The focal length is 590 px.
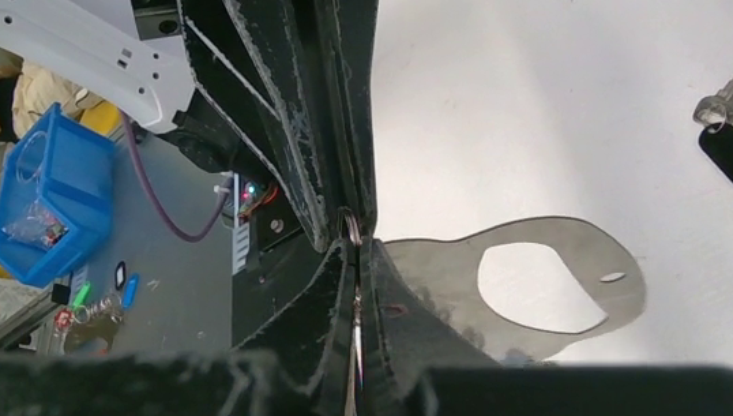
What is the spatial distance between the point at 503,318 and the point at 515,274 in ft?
0.105

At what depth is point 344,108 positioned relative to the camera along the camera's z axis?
15.4cm

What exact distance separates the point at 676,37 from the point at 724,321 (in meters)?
0.198

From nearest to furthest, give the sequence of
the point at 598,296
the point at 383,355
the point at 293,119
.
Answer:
the point at 383,355, the point at 293,119, the point at 598,296

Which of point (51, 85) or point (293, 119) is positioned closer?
point (293, 119)

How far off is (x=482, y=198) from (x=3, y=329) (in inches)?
34.57

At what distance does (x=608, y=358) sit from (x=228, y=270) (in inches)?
16.31

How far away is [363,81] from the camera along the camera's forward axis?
6.06 inches

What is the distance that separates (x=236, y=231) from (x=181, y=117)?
0.149 meters

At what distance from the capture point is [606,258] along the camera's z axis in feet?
1.254

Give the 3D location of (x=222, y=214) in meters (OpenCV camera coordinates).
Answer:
(-0.170, 0.007, 0.695)

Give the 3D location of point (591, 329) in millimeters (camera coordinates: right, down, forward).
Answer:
(141, 76, 373)

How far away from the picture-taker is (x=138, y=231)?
0.823 metres

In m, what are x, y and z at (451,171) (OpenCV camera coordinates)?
(0.071, -0.031, 0.495)

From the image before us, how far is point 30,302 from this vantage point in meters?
0.933

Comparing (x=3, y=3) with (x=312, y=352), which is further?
(x=3, y=3)

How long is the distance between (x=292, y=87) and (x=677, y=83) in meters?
0.339

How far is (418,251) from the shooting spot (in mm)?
484

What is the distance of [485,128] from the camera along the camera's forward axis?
486mm

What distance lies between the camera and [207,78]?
189 millimetres

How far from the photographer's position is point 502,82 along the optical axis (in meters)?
0.492

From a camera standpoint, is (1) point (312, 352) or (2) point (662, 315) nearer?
(1) point (312, 352)

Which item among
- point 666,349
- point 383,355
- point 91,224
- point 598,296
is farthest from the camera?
point 91,224
